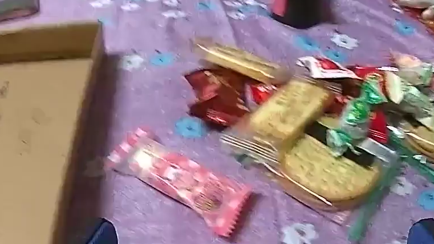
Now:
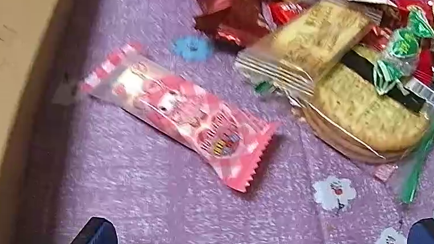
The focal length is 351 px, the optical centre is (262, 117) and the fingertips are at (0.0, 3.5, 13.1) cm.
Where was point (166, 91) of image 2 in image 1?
[169, 166]
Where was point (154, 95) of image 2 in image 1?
[161, 169]
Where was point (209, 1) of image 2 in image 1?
[200, 89]
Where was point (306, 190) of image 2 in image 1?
[276, 234]
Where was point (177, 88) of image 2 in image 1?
[176, 163]
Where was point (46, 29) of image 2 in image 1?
[78, 116]
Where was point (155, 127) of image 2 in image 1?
[163, 192]
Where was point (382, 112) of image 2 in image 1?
[336, 170]
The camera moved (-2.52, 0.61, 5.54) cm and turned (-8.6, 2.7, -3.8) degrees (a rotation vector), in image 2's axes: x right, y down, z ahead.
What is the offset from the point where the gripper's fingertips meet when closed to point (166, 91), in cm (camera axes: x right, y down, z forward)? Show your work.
Match in image 1: (169, 166)
Lens distortion: too large to triangulate
Depth by eye ≈ 15.4 cm
Right of the camera = (x − centre x) × depth / focal length = (166 − 262) × 15.4 / 351 = -4.2 cm
Down from the camera = (y − centre y) × depth / focal length = (91 − 117) × 15.4 / 351 = -1.1 cm
From the fingertips = (right, down, depth) − fingertips = (-4.2, -1.1, 15.4) − (0.0, 3.5, 13.1) = (-4.2, -4.6, 2.3) cm
Would the fingertips close on that exact spot? no
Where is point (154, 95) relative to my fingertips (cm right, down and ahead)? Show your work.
Match in image 1: (161, 169)
Lens distortion: too large to triangulate
Depth by eye ≈ 15.2 cm
Right of the camera = (x − centre x) × depth / focal length = (154 − 262) × 15.2 / 351 = -4.7 cm
Down from the camera = (y − centre y) × depth / focal length = (95 − 117) × 15.2 / 351 = -1.0 cm
From the fingertips = (right, down, depth) − fingertips = (-4.7, -1.0, 15.2) − (0.0, 3.5, 13.1) = (-4.7, -4.5, 2.1) cm
Would the fingertips close on that exact spot? no
